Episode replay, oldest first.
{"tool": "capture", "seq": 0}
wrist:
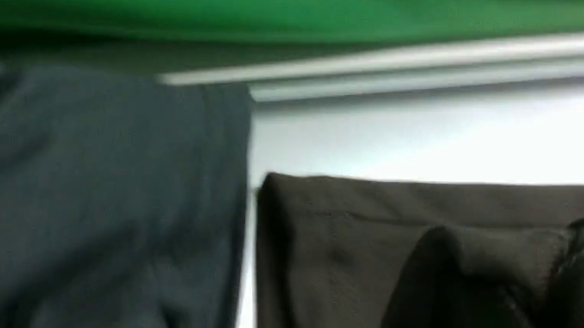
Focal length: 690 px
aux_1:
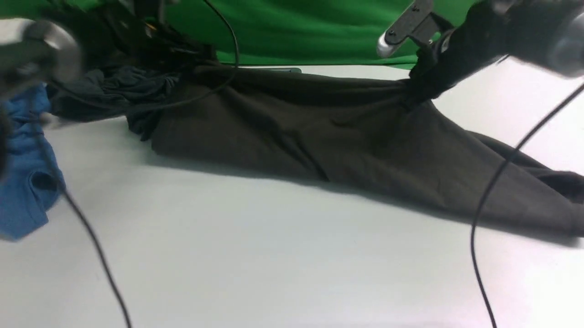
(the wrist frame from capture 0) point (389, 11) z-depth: 24.6 cm
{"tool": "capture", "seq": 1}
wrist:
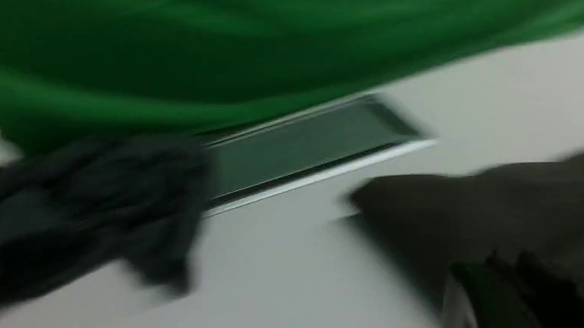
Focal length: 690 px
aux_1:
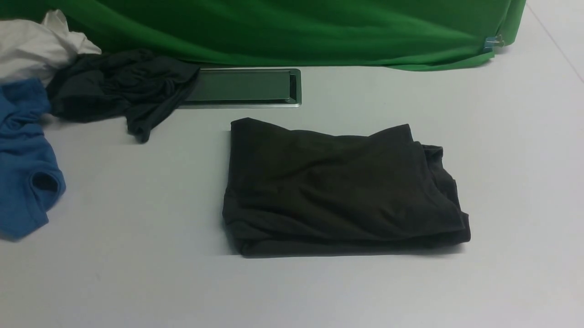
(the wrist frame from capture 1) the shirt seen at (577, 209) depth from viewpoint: 56.0 cm
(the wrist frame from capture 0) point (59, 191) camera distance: 16.4 cm
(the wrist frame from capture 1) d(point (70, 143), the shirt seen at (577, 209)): 45.8 cm
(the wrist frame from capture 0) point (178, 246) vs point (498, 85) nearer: point (178, 246)
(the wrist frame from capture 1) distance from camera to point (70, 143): 67.5 cm
